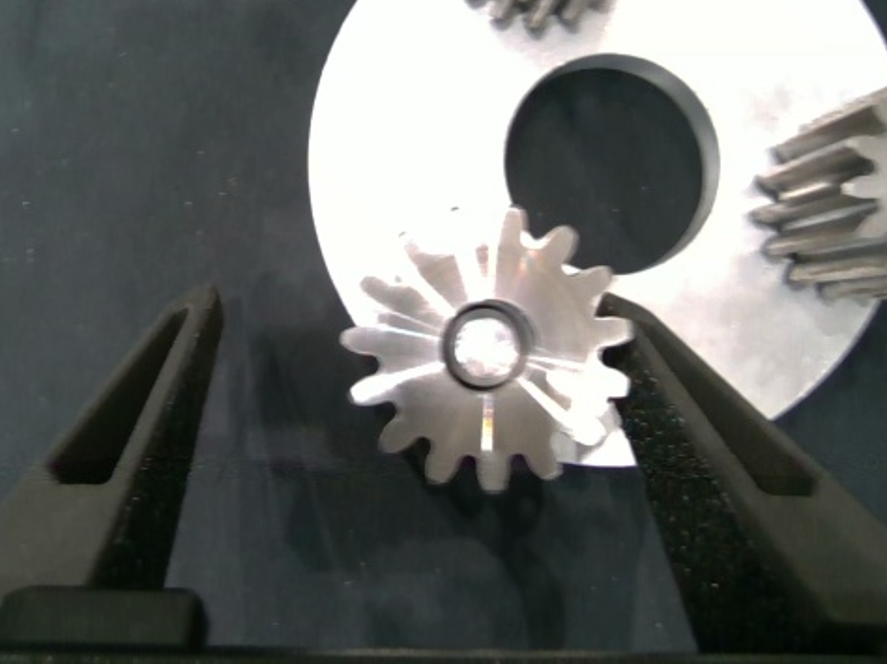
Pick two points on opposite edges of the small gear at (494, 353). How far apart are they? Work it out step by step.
Physical size ≈ 4.8 cm
Edges: (350, 396), (618, 318)
Size in the image = √((618 − 350)² + (396 − 318)²) = 279 px
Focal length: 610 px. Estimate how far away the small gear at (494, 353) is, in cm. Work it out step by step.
Distance from the camera = focal length × physical size ÷ size in the image = 610 × 4.8 ÷ 279 = 10.5 cm
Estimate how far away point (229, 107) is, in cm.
14.0
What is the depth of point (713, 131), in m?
0.142
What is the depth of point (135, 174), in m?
0.139
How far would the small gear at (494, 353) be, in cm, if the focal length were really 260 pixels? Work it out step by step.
Distance from the camera = focal length × physical size ÷ size in the image = 260 × 4.8 ÷ 279 = 4.5 cm
